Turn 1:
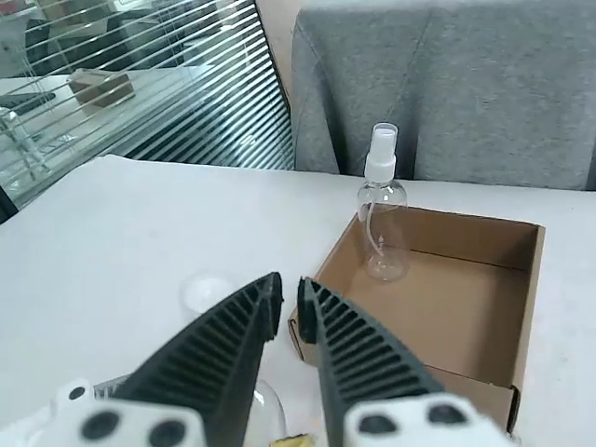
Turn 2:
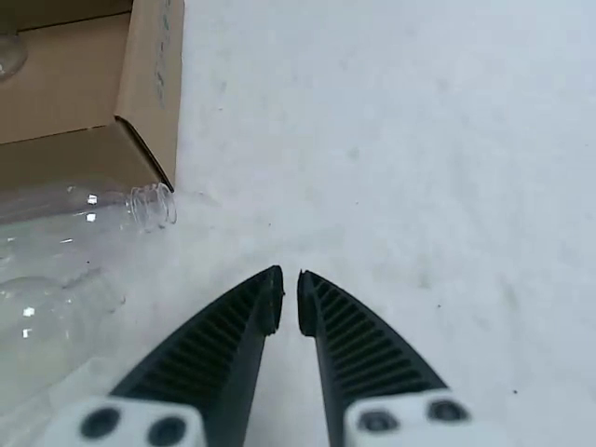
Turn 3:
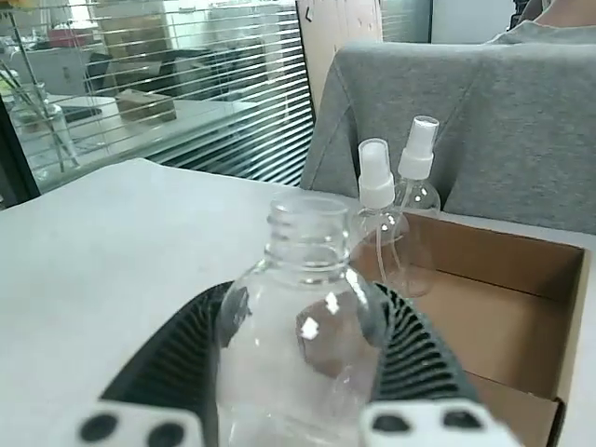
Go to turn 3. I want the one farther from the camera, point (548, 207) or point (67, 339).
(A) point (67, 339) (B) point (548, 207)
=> B
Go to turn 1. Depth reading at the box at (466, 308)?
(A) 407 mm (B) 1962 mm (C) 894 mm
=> A
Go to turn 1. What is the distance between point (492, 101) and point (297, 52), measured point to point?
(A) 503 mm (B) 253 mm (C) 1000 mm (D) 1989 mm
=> B
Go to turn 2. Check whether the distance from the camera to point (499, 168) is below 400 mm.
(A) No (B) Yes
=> B
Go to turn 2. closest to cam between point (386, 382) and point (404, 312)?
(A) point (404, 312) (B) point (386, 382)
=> B
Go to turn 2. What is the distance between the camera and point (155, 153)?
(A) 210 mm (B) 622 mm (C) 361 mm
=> A
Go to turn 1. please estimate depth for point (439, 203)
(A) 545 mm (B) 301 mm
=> A
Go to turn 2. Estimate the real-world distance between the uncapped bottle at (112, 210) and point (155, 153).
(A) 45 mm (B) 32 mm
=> A
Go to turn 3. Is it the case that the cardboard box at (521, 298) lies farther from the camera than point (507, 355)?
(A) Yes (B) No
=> A
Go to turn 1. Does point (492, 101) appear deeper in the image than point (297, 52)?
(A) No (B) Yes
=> A
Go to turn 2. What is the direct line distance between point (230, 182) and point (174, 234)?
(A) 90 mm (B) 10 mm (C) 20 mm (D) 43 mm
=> D
